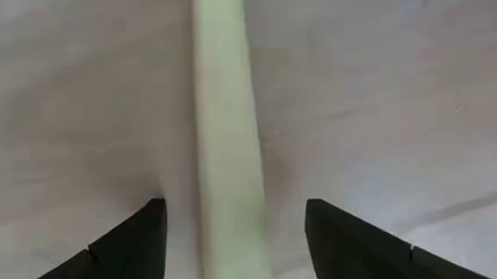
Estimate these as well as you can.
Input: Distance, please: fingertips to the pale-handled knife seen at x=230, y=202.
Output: It measures 0.3 inches.
